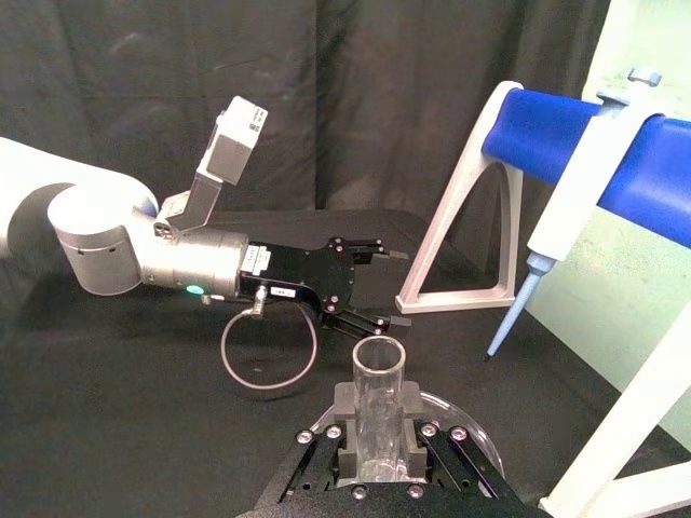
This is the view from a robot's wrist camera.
[request] Could you estimate how far the spot at [184, 276] is from the camera? No need to be exact. Spell it out.
[reply] thirty-five centimetres
[request] Determine whether the spot at [282, 344] is positioned farther from the camera than the spot at [340, 144]. Answer yes or no.
[reply] no
[request] Find the depth of the spot at [177, 89]. No need to be exact. Spell it out.
[reply] sixty-eight centimetres
[request] Between the spot at [97, 208] and the spot at [574, 368], what's closest to the camera?
[reply] the spot at [97, 208]
